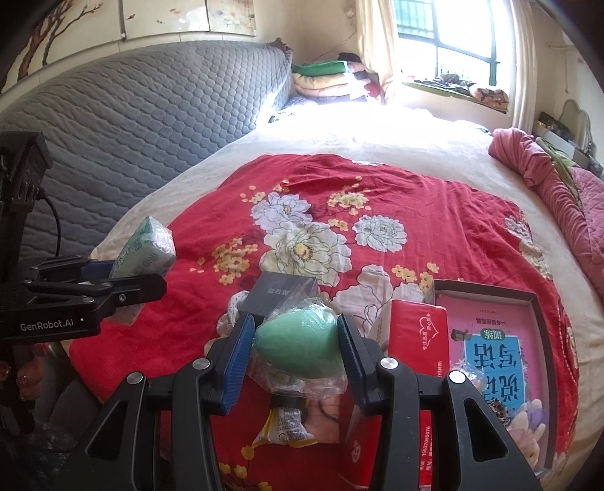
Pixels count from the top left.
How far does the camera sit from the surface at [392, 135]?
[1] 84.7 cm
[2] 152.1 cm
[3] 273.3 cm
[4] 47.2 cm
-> 1
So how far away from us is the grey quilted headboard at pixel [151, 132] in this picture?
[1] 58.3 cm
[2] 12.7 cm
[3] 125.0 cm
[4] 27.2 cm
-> 1
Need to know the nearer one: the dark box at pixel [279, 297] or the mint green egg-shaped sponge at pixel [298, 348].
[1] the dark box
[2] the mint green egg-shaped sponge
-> 2
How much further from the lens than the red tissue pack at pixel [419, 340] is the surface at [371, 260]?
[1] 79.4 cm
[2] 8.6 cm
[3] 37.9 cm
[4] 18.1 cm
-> 4
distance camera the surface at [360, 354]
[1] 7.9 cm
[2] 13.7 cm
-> 1
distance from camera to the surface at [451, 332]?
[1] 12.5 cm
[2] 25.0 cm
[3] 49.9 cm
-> 2
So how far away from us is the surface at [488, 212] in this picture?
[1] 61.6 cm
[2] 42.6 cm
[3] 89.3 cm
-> 2
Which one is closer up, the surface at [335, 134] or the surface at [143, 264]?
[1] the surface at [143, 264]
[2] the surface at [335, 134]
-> 1
